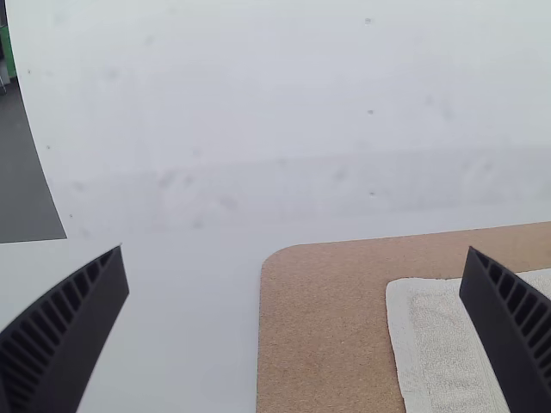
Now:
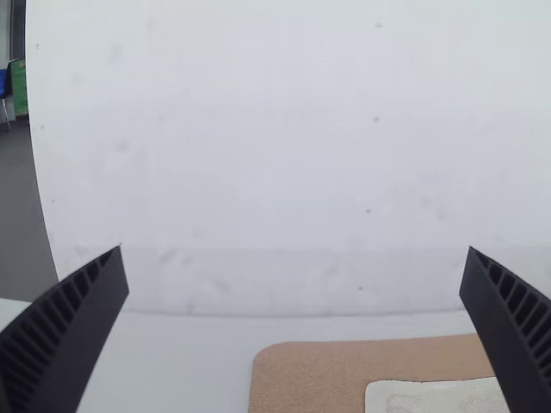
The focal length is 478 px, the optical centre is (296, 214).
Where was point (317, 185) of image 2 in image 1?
[316, 89]
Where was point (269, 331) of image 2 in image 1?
[276, 237]
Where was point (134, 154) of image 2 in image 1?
[125, 79]
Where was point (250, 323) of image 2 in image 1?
[255, 231]
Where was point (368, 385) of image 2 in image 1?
[388, 284]
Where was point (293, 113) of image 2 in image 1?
[284, 18]
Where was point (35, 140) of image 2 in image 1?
[24, 83]
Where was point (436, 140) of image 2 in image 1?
[435, 37]
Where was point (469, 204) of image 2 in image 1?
[475, 101]
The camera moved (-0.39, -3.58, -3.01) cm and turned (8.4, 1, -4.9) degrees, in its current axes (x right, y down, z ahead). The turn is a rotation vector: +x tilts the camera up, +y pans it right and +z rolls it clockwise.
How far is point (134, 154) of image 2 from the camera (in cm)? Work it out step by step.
Match in image 1: (125, 79)
Lens distortion: too large to triangulate
Depth by eye: about 71.2 cm
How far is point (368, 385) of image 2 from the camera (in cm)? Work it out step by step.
Match in image 1: (388, 284)
Lens distortion: too large to triangulate
Depth by eye: about 42.0 cm
